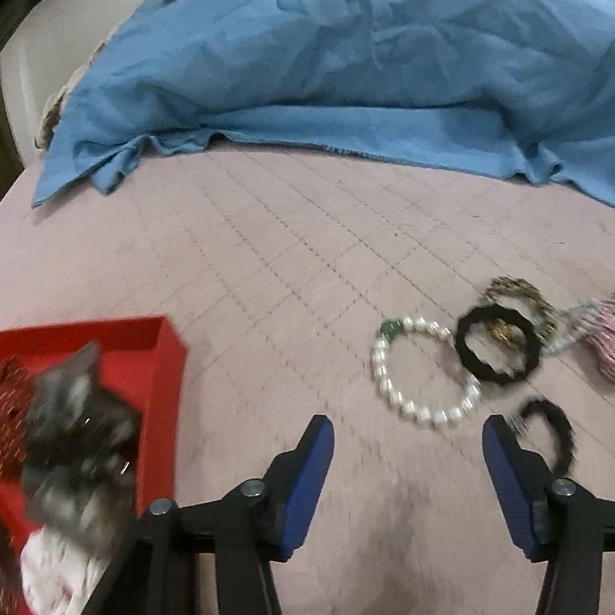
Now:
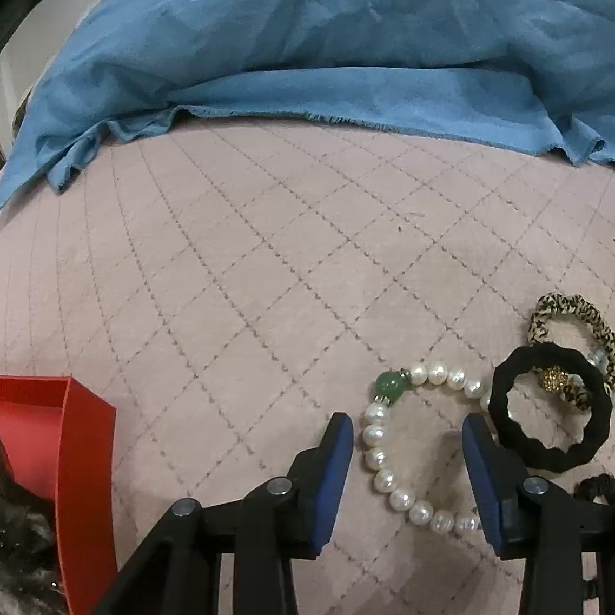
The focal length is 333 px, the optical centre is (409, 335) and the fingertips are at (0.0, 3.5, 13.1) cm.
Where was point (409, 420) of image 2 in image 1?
[402, 351]
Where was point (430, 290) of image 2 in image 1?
[415, 274]
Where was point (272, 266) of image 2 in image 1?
[308, 256]
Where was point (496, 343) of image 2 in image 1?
[461, 308]
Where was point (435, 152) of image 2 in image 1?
[421, 179]
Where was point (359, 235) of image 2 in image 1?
[367, 238]
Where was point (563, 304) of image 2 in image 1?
[509, 284]
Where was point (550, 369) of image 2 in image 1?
[498, 323]
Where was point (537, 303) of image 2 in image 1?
[490, 283]
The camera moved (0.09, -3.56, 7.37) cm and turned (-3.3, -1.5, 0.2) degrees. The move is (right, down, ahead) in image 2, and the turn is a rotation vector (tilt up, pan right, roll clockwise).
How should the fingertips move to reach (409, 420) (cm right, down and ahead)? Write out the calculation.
Same point in image 1: (402, 351)
Lens distortion: small
With the camera's turn undone = (402, 351) rotated by (3.3, 1.5, -0.2) degrees = (411, 332)
Parallax in y = 332 - 420 = -88 px
Pixels from centre = 332 - 335 = -3 px
Depth = (focal length × move down - pixels from centre × move ahead) / parallax = (333 × (-3.56) - (-3) × 7.37) / (-88) = (-1185.48 - (-22.11)) / (-88) = -1163.37 / (-88) = 13.2 cm
Right of the camera = (x - centre x) × depth / focal length = (409 - 409) × 13.2 / 333 = 0.0 cm
Down from the camera = (y - centre y) × depth / focal length = (420 - 335) × 13.2 / 333 = 3.4 cm
From the fingertips = (right, down, depth) - fingertips = (0.0, 3.4, 13.2) - (0.0, 3.5, 13.1) = (0.0, -0.1, 0.1) cm
Between the fingers? yes
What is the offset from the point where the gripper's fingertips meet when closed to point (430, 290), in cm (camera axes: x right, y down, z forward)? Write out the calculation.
Same point in image 1: (415, 274)
Lens distortion: small
With the camera's turn undone = (415, 274) rotated by (3.3, 1.5, -0.2) degrees = (424, 254)
Parallax in y = 254 - 290 = -36 px
Pixels from centre = 254 - 335 = -81 px
Depth = (focal length × move down - pixels from centre × move ahead) / parallax = (333 × (-3.56) - (-81) × 7.37) / (-36) = (-1185.48 - (-596.97)) / (-36) = -588.51 / (-36) = 16.3 cm
Right of the camera = (x - centre x) × depth / focal length = (430 - 409) × 16.3 / 333 = 1.0 cm
Down from the camera = (y - centre y) × depth / focal length = (290 - 335) × 16.3 / 333 = -2.2 cm
From the fingertips = (right, down, depth) - fingertips = (1.0, -2.2, 16.3) - (0.0, 3.5, 13.1) = (1.0, -5.7, 3.2) cm
Between the fingers? no
